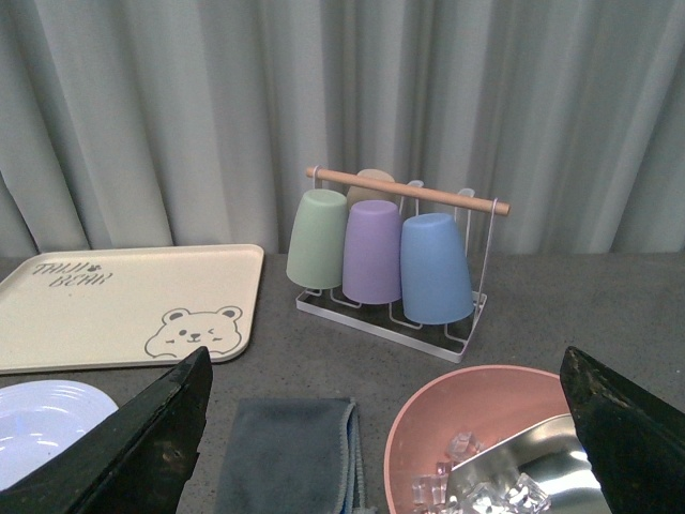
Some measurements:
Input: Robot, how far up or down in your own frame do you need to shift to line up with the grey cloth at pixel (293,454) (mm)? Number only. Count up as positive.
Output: -276
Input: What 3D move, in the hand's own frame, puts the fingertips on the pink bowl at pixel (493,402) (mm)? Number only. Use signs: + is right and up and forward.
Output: [+120, -214, +178]
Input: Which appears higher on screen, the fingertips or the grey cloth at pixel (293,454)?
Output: the fingertips
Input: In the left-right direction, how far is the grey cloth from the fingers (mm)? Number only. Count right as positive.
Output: -53
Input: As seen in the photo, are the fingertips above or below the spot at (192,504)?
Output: above
